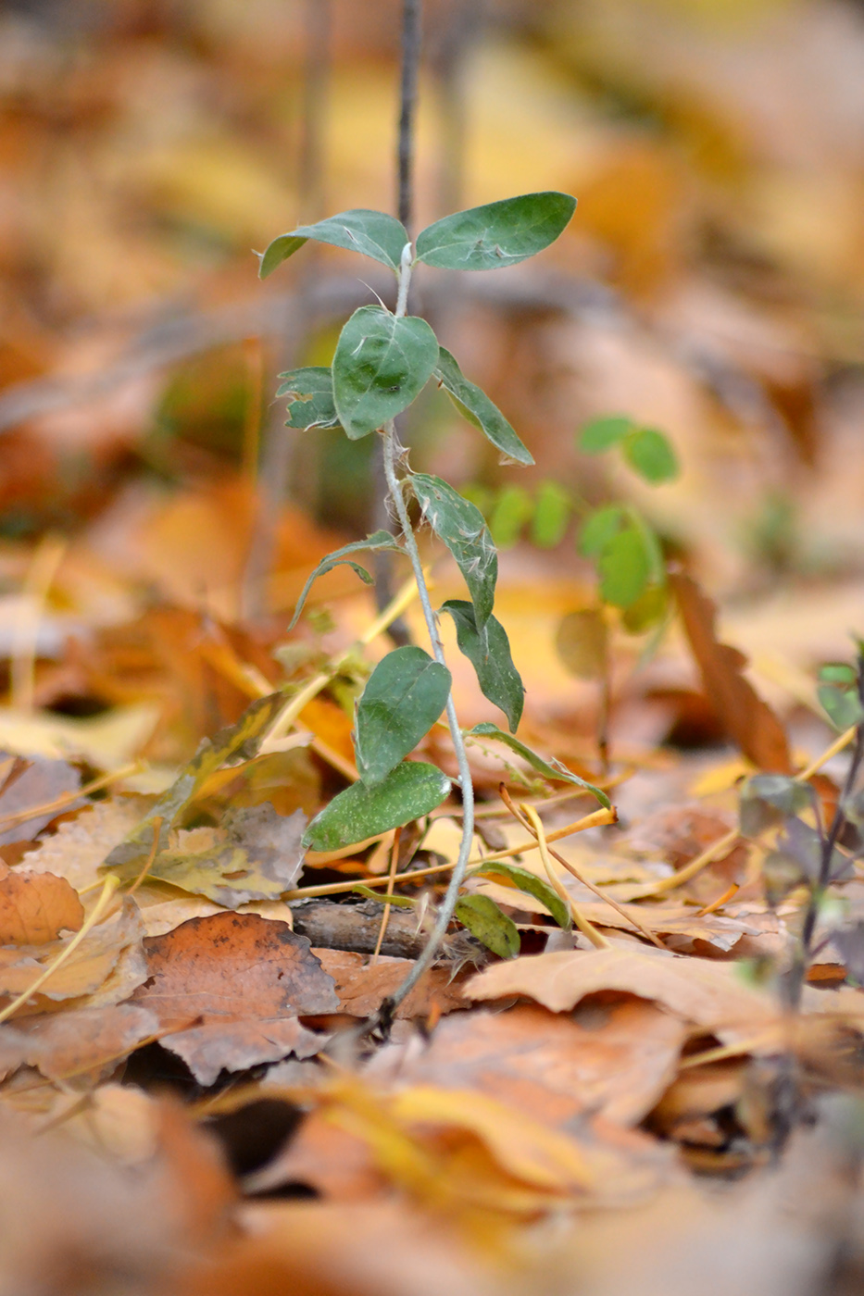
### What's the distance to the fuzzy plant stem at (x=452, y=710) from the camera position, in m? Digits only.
0.314

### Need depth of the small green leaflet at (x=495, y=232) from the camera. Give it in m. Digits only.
0.308

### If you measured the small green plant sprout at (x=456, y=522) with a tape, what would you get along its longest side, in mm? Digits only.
150

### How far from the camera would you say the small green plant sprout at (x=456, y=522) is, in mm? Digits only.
309

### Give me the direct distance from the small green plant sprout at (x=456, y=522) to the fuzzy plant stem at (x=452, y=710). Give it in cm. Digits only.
3.8

